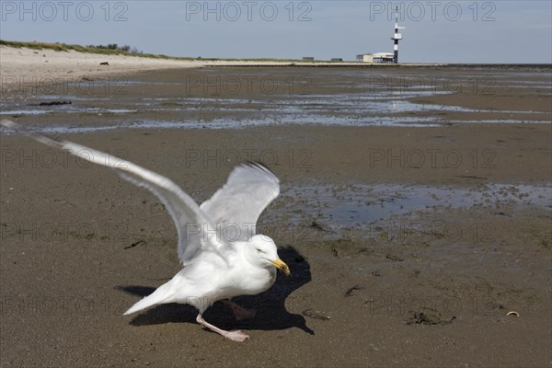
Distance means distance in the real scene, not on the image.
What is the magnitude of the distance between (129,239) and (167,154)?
477 centimetres

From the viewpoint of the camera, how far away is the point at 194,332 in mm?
4965

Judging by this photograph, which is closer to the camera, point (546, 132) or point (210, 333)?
point (210, 333)

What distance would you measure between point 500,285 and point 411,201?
2890 millimetres

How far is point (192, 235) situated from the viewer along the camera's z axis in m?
5.05

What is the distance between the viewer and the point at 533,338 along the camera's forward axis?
15.5 ft

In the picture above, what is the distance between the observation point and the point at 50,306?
516cm

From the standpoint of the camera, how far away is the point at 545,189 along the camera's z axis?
9.09 meters

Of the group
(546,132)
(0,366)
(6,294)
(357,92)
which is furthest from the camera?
(357,92)

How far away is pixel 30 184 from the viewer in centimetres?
877

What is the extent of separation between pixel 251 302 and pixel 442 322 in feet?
5.17

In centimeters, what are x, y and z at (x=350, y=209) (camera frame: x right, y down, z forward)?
(92, 31, 805)

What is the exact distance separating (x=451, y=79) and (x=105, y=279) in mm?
39272

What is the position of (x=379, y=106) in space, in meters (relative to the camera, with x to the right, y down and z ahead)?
(3.33, -2.50, 21.06)

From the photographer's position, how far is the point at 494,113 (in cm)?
1873

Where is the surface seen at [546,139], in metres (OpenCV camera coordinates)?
(5.52, -0.91, 13.33)

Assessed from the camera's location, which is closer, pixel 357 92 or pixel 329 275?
pixel 329 275

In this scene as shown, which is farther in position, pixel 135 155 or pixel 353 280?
pixel 135 155

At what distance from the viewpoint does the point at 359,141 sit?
13.1 m

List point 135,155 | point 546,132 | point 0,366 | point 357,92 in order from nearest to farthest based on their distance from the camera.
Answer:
point 0,366
point 135,155
point 546,132
point 357,92

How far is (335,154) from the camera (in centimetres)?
1166

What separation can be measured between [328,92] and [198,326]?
76.8 feet

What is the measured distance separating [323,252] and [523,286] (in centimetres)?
189
